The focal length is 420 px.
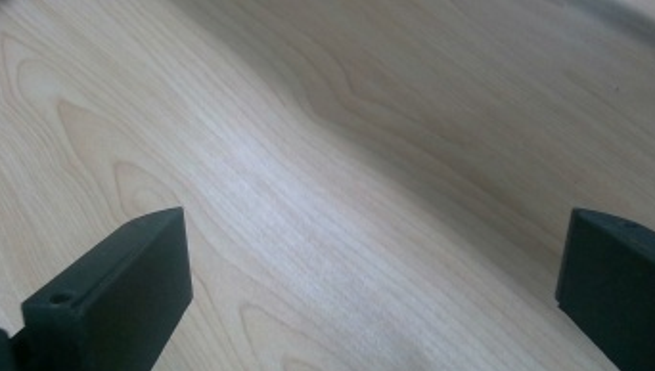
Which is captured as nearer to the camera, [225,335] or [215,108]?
[225,335]

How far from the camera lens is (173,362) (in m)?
0.15

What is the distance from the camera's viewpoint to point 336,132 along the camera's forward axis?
205mm

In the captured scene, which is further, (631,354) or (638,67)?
(638,67)

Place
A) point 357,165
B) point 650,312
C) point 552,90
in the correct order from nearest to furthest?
point 650,312 → point 357,165 → point 552,90

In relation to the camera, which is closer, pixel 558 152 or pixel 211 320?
pixel 211 320

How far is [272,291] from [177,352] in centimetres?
4.1

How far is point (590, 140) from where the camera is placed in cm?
20.4

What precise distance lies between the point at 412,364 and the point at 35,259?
0.514 ft

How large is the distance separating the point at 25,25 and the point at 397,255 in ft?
0.81

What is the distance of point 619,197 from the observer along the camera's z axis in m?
0.19

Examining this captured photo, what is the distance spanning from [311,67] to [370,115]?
4.5 cm

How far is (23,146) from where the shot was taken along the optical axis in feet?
0.66

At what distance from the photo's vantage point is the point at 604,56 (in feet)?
0.77

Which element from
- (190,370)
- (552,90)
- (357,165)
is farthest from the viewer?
(552,90)

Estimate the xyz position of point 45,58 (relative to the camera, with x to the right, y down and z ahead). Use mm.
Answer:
(-154, -69, 231)

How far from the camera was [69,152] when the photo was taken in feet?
0.65

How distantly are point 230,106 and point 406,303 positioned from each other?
0.13 m

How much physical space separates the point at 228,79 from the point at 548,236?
17.4 centimetres

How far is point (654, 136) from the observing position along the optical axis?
0.20m

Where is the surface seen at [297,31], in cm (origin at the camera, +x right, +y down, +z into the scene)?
(-1.7, -8.9, 24.2)

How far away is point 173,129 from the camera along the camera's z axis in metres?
0.21

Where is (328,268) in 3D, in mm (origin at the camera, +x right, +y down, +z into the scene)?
(0, 34, 170)
